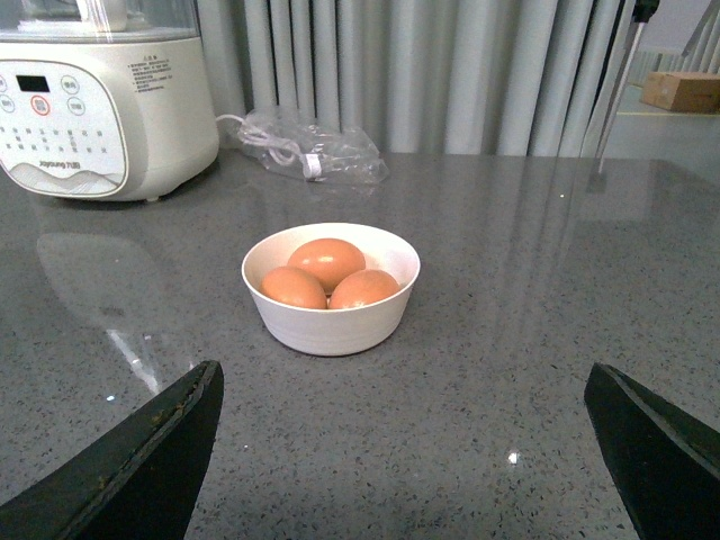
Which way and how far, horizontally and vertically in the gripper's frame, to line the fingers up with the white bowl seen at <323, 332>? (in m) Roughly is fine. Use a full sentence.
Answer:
To line the gripper up with the white bowl seen at <323, 332> in its own frame, it should move 0.03 m left and 0.09 m down.
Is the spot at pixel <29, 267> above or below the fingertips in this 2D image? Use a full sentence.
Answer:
The spot at pixel <29, 267> appears above the fingertips in the 2D image.
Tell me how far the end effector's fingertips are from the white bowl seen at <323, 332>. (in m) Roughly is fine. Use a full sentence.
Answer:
The Euclidean distance from the gripper fingertips to the white bowl seen at <323, 332> is 0.17 m.
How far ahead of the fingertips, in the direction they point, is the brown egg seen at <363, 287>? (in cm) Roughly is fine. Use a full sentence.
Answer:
Moving straight along its axis, the tool tip reaches the level of the brown egg seen at <363, 287> after 16 cm.
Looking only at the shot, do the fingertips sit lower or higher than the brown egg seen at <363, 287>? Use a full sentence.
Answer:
The fingertips are lower in the shot.
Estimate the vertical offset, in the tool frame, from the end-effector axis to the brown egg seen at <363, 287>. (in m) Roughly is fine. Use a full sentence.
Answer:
The TCP, moving up or down in the gripper frame to center on the brown egg seen at <363, 287>, needs to go 0.08 m down.
